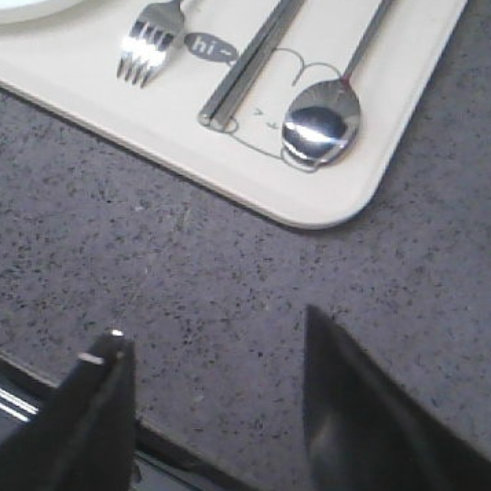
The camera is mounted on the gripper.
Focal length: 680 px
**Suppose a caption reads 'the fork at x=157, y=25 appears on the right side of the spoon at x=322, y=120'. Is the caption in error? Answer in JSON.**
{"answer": "yes"}

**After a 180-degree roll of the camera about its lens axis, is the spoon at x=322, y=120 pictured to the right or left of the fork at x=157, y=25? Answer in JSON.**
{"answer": "left"}

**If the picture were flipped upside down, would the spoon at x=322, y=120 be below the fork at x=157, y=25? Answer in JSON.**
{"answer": "no"}

